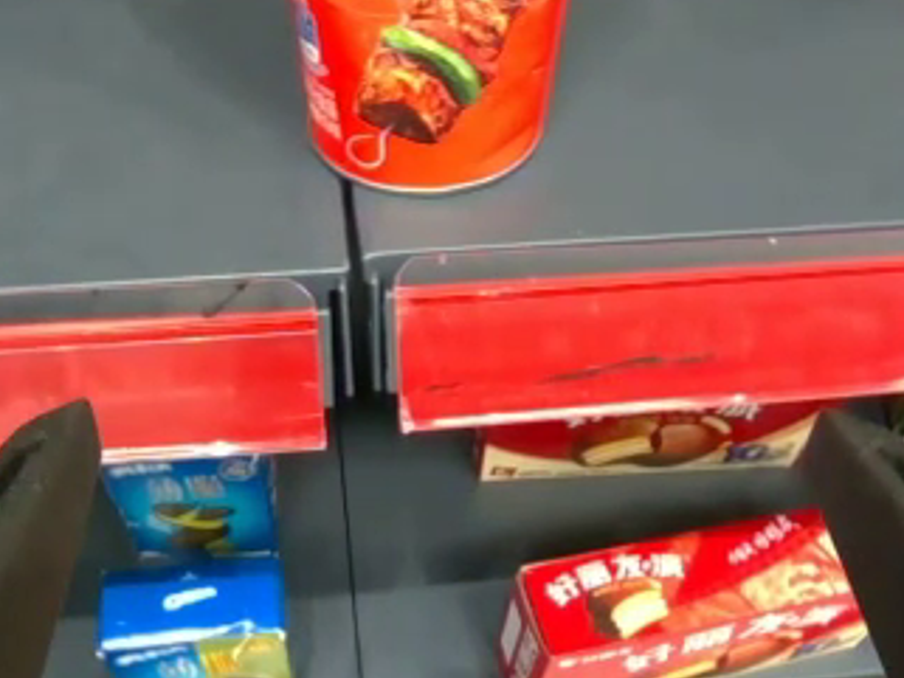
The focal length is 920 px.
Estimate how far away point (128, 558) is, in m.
0.642
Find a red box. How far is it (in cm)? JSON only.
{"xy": [663, 614], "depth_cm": 52.7}
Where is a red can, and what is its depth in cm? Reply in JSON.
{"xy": [426, 29], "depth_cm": 23.0}
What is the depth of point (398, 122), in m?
0.251
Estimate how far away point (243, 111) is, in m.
0.281
